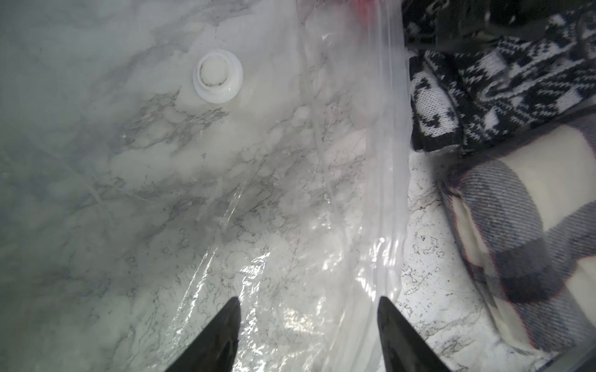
Let me know whether the spot at pixel x=419, y=245 is farther from the camera than 10 cm. Answer yes or no.

Yes.

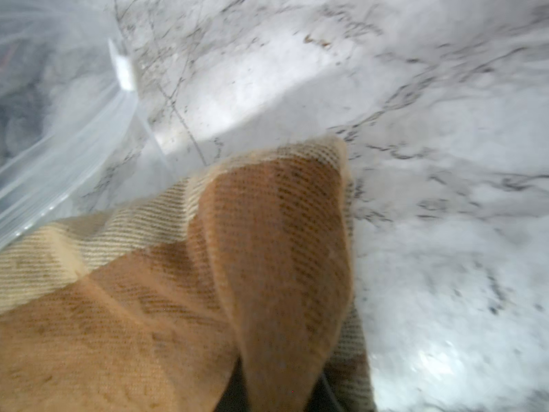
Let me know whether the spot at pixel x=360, y=295 is farther from the camera than 7 cm. Answer yes or no.

Yes.

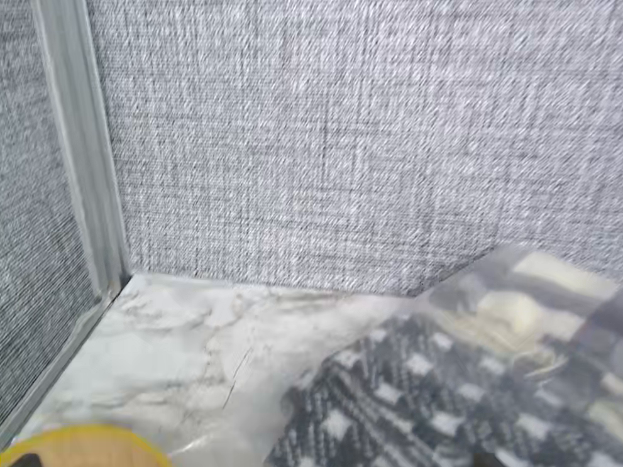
Let me know whether the spot at pixel x=413, y=107 is farther from the camera than 100 cm. Answer yes or no.

No.

